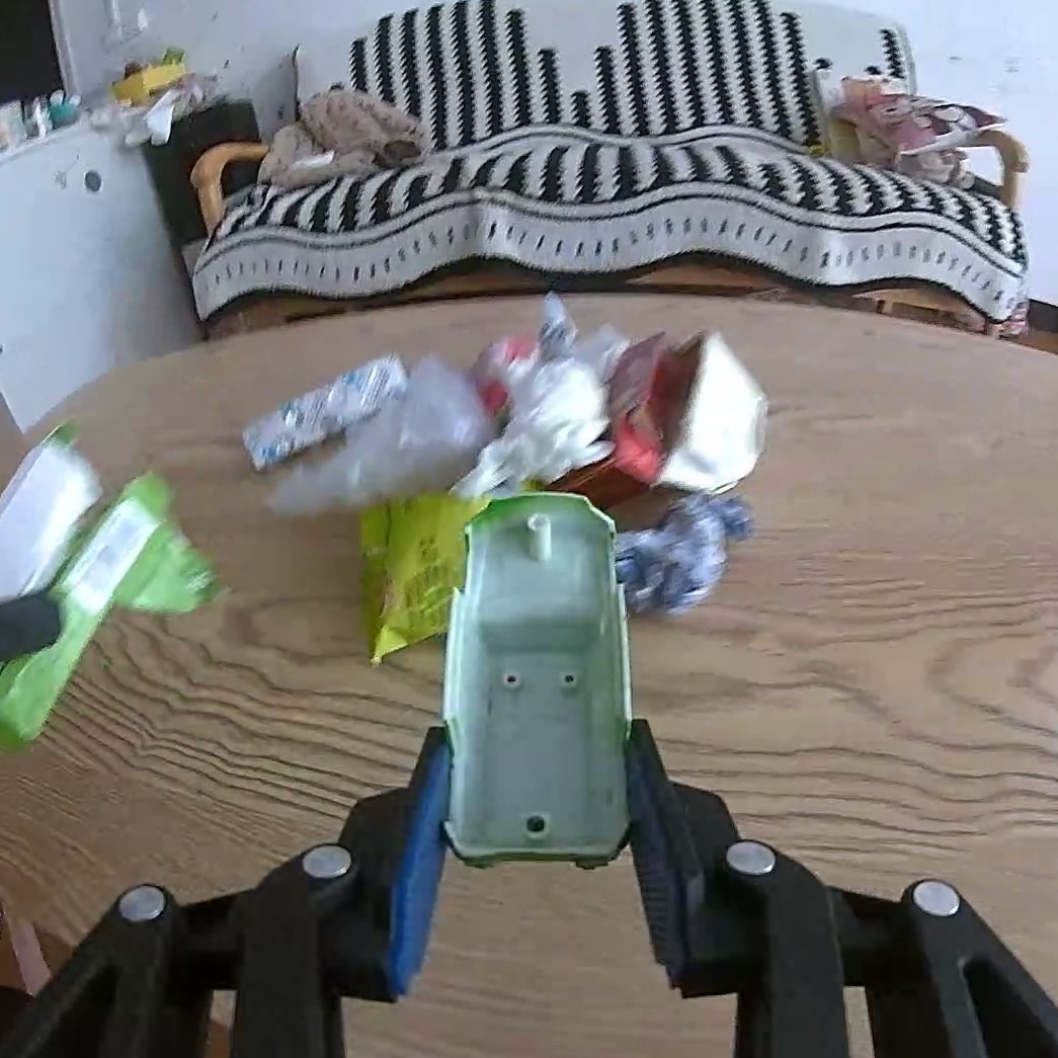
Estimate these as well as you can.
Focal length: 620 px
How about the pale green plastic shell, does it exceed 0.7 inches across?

yes

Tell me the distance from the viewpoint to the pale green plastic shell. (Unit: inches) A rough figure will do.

5 inches

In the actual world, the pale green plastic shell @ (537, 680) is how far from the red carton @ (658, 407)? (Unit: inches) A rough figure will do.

7 inches

